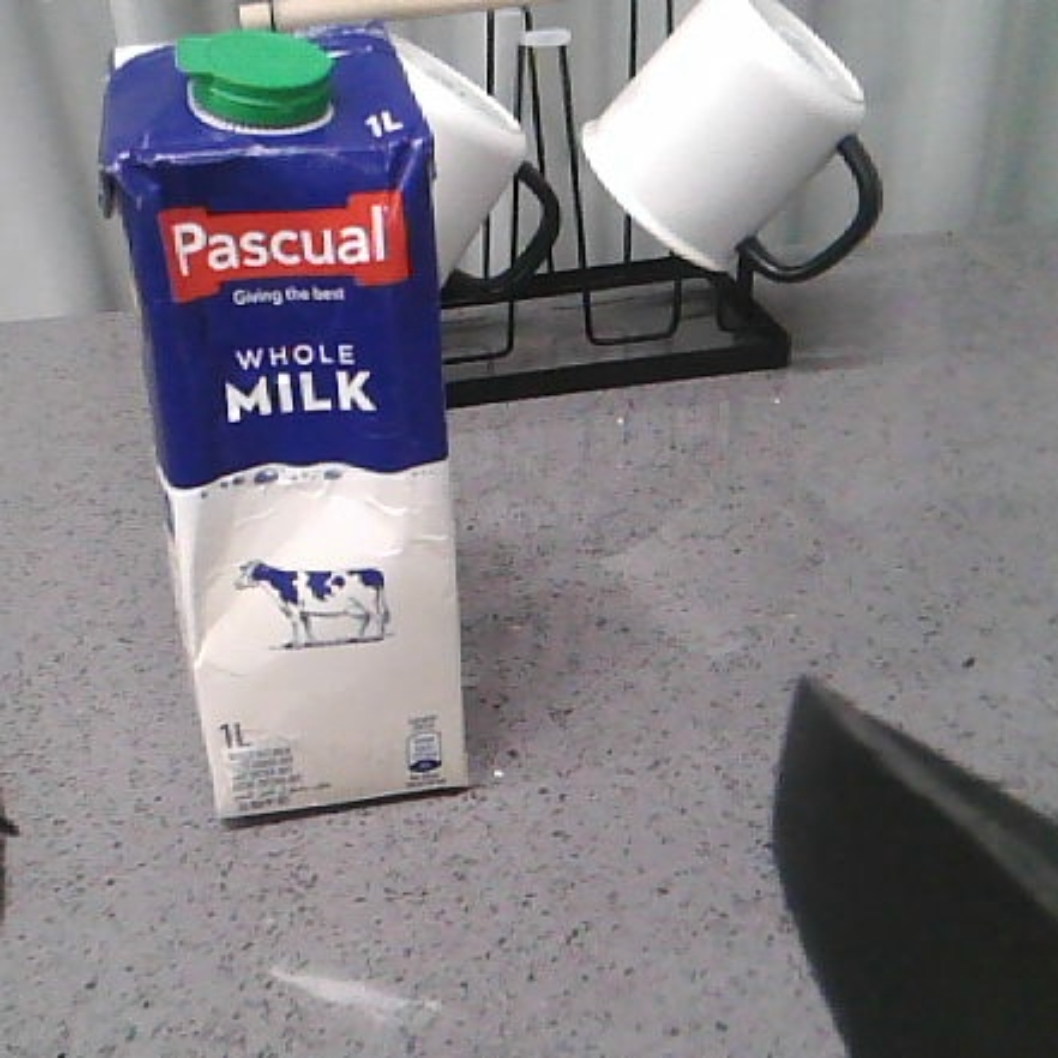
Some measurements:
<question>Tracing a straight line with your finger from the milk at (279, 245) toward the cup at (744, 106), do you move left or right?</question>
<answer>right</answer>
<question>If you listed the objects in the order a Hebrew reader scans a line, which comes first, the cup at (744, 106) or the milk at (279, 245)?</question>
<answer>the cup</answer>
